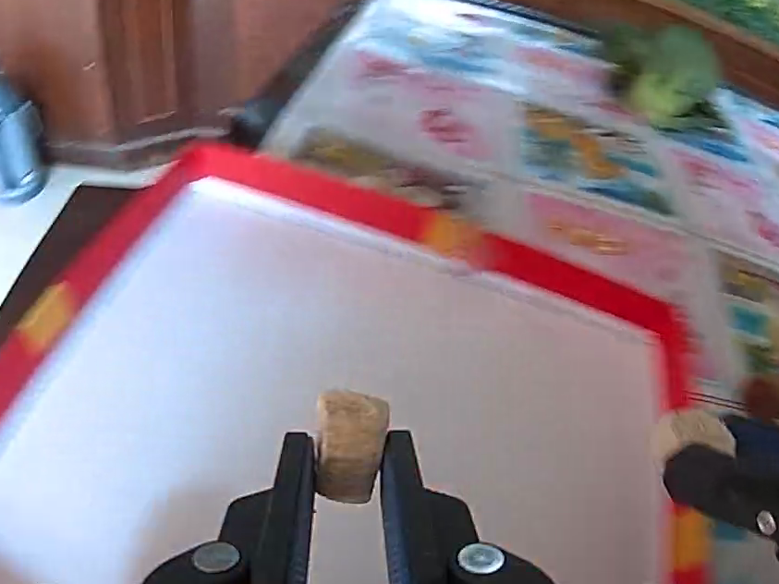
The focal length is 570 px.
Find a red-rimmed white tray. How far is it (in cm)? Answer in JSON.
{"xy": [257, 336], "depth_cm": 23.0}
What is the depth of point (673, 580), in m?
0.171
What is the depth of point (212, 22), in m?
1.326
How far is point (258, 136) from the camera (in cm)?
34.7
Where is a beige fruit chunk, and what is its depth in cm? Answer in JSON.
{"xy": [351, 446], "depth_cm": 11.1}
